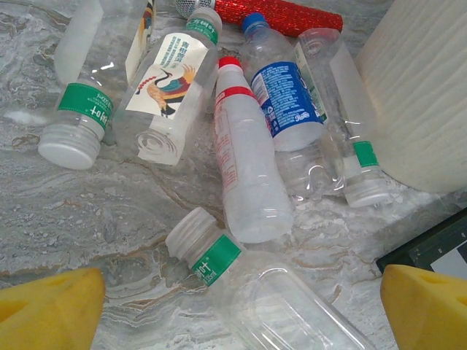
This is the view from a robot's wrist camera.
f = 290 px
(1) Which side of the crane-label bottle at (171,87), right or left, should a spoon go if it must sit between the crane-label bottle at (171,87) and the blue-capped bottle at (281,98) in the picture?
Solution: right
(2) Measuring horizontal pixel position from the image's left edge, is the red-capped whitish bottle at (244,183) farther from that edge than the crane-label bottle at (171,87)?
Solution: yes
